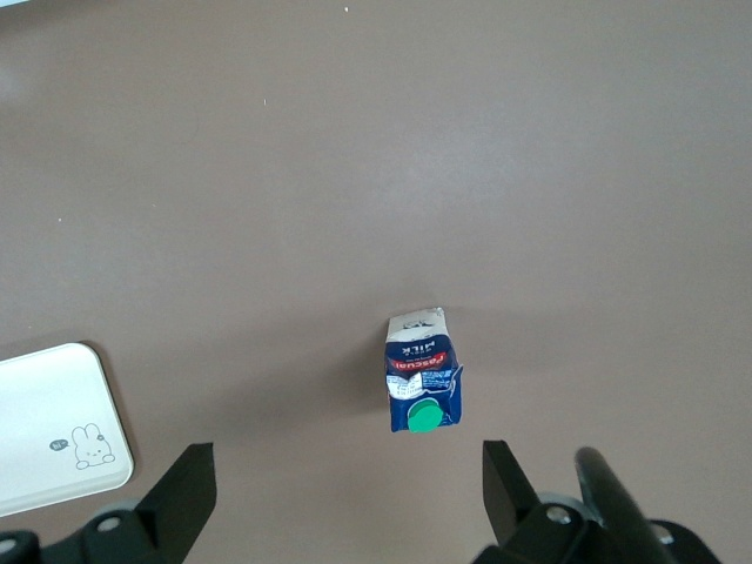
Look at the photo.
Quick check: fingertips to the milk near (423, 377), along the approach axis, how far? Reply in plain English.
The approach depth from the fingertips to the milk near (423, 377) is about 26 centimetres.
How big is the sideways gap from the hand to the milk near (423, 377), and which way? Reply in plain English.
Seen from the wrist camera, the milk near (423, 377) is offset from the fingertips by 6 centimetres to the right.
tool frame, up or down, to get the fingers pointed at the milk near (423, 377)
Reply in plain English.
To aim directly at the milk near (423, 377), the end effector must shift, in its own frame, down.
